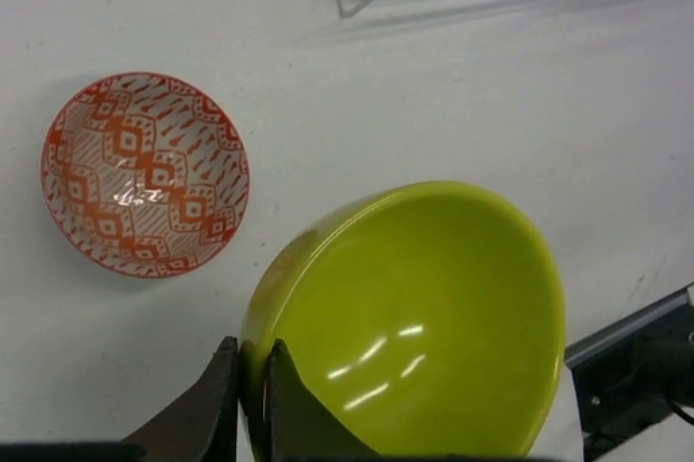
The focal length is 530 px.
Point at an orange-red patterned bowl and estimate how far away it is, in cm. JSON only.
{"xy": [145, 174], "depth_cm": 34.3}
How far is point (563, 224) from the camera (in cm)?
51.0
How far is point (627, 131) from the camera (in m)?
0.540
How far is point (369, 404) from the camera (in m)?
0.192
